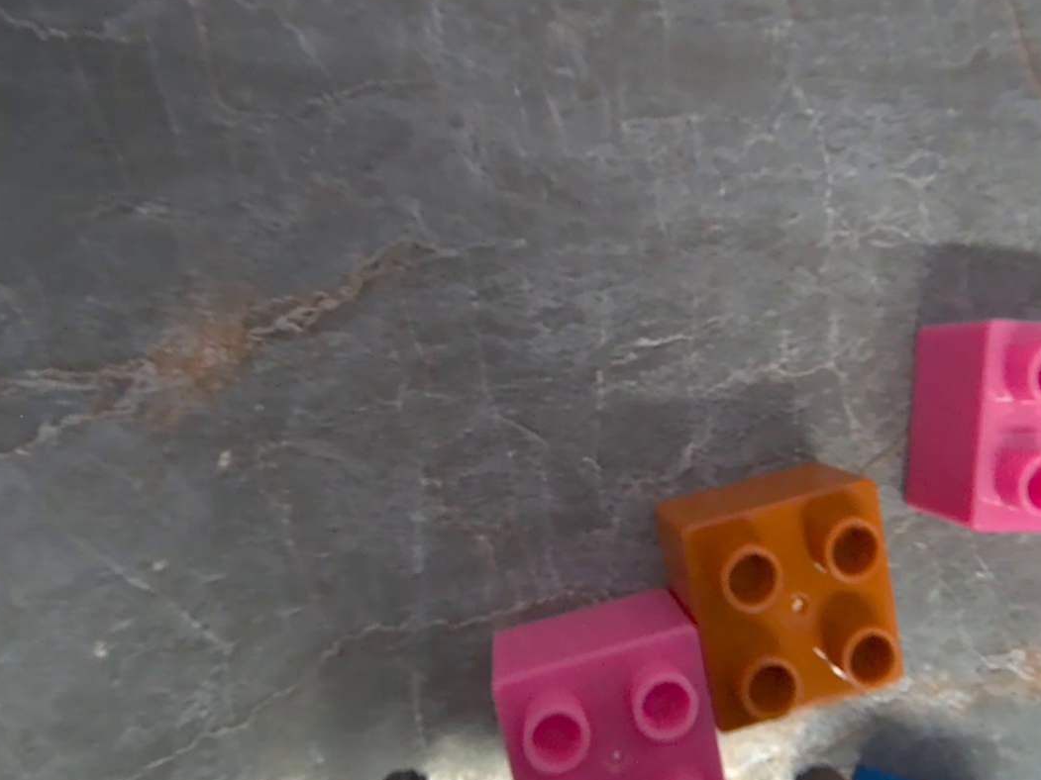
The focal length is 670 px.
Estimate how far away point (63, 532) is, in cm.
10.4
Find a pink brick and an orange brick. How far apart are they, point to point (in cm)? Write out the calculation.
Pink brick: pixel (607, 728), depth: about 9.6 cm
Orange brick: pixel (780, 594), depth: about 10.3 cm
Difference across the image: about 3.2 cm
Depth difference = 10.3 - 9.6 = 0.7 cm
Total distance = sqrt(difference across the image^2 + depth difference^2) = sqrt(3.2^2 + 0.7^2) = 3.3 cm
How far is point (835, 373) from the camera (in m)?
0.122
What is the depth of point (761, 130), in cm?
11.6
